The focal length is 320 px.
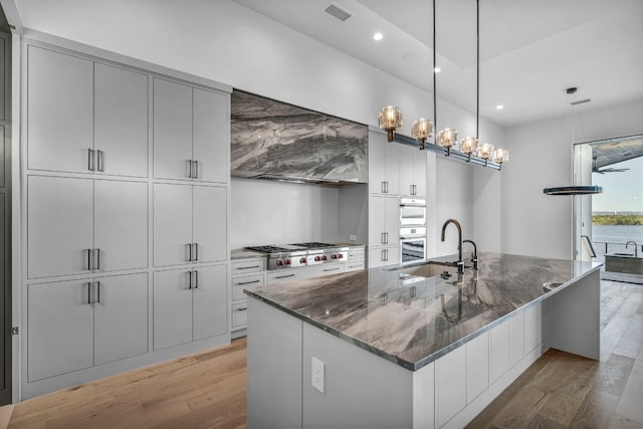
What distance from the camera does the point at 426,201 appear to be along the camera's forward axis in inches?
207

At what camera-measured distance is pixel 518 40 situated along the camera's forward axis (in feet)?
10.7

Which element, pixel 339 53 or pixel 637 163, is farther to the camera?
pixel 637 163

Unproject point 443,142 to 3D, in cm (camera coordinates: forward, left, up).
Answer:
(306, -116, 69)

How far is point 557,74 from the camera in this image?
15.4 feet

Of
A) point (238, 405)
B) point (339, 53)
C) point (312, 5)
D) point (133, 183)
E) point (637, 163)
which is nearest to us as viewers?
point (238, 405)

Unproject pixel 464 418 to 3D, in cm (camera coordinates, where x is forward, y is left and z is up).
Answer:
(178, -79, -113)

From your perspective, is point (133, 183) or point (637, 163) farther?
point (637, 163)

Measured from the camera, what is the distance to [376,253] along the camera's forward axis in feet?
14.6

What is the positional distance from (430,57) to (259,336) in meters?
4.16

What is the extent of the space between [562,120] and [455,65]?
3.45 metres

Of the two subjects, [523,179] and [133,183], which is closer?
[133,183]

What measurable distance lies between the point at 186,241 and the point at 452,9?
3.28 m

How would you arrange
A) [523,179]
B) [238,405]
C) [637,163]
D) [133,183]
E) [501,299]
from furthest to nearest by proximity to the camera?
[523,179] > [637,163] > [133,183] > [238,405] > [501,299]

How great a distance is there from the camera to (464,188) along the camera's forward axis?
289 inches

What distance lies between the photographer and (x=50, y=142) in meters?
2.28

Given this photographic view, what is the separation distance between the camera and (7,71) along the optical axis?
6.98ft

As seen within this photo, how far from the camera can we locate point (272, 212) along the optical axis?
13.5ft

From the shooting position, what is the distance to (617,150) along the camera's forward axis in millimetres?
6027

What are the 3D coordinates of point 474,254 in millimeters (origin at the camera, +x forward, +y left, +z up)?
(2662, -1271, -333)

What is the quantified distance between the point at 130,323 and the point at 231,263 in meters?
0.97

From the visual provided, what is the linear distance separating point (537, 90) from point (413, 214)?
2.94 metres

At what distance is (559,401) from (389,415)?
6.18 feet
